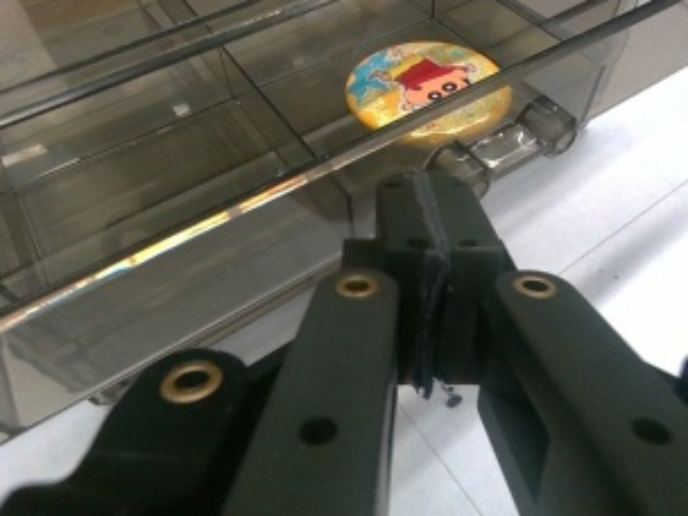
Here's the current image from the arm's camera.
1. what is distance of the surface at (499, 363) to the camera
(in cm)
7.8 cm or so.
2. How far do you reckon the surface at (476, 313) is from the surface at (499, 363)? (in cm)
Looks like 1.2 cm.
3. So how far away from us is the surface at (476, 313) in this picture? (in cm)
The depth is 8.8 cm.
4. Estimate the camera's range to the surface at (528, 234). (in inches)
The surface at (528, 234) sits about 7.6 in away.
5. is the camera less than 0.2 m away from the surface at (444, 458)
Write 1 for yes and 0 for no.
1
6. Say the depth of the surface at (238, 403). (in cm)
About 6.2 cm from the camera.
